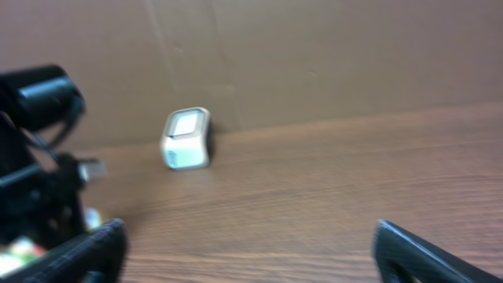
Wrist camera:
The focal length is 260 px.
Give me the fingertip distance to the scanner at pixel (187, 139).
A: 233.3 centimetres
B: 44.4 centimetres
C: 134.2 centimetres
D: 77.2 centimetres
B: 44.4 centimetres

